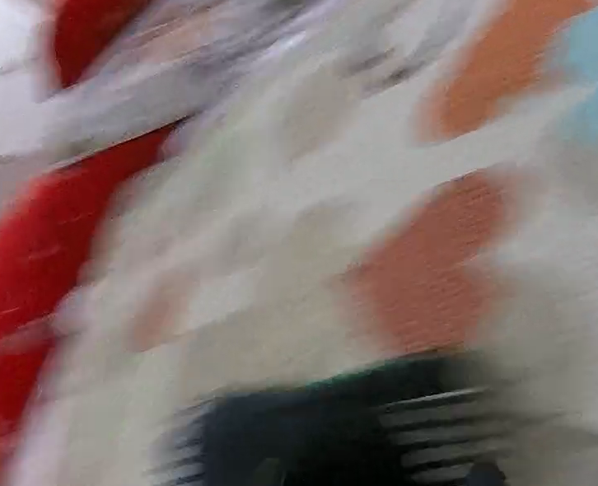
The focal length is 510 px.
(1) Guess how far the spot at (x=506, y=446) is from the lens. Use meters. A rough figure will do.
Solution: 0.13 meters
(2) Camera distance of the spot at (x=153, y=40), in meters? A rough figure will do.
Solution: 0.71 meters
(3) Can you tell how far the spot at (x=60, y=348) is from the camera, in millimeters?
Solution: 817 millimeters
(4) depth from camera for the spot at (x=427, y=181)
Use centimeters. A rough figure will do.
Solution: 22 centimeters
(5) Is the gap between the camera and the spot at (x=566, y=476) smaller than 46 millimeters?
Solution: no
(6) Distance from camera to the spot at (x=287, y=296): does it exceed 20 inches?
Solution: no
